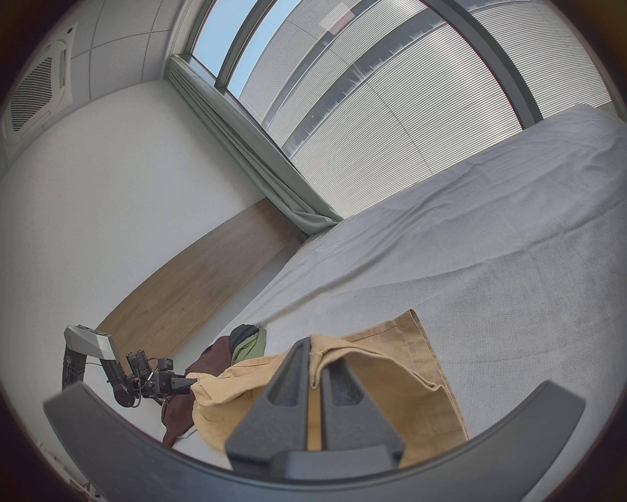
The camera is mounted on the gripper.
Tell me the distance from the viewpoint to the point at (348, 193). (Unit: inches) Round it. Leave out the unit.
42

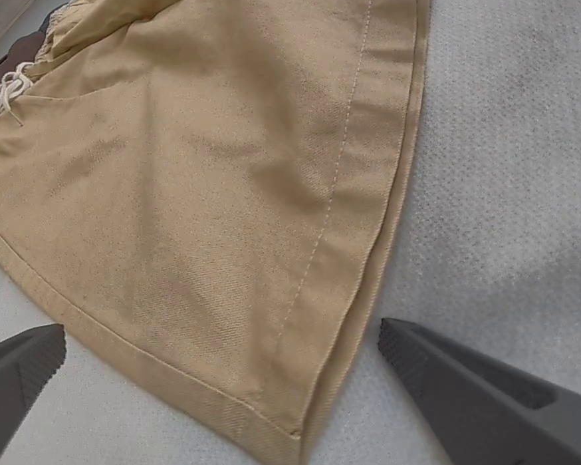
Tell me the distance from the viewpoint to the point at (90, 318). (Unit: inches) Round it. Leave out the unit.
5

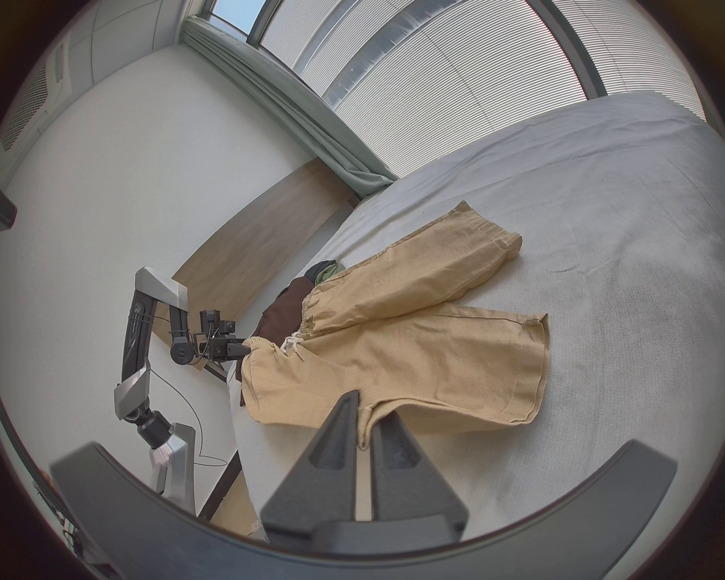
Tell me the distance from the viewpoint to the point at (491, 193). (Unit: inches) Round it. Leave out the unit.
13

